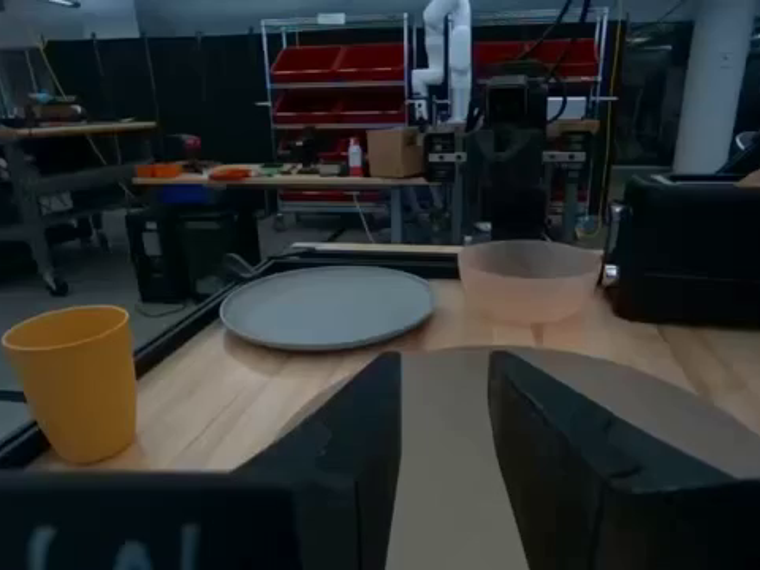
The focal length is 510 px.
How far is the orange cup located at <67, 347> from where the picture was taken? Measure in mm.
342 mm

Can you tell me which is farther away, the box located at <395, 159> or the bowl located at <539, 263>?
the box

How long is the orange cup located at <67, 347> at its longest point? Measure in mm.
117 mm

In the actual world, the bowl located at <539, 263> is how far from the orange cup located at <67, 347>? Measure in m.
0.55 m

